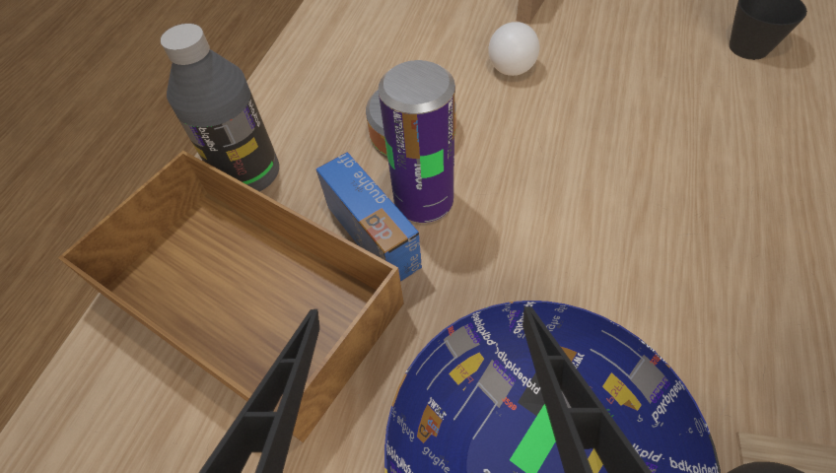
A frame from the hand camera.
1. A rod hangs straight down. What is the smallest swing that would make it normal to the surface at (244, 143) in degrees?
About 90 deg
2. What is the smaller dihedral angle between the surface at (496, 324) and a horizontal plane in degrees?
About 65 deg
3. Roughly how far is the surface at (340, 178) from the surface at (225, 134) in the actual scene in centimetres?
About 10cm
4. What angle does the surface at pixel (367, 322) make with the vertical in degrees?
About 0 deg
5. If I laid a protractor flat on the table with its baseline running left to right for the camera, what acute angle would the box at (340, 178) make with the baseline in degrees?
About 54 deg
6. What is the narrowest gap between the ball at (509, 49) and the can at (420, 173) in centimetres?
About 15cm
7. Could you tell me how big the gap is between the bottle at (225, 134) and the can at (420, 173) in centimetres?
About 12cm
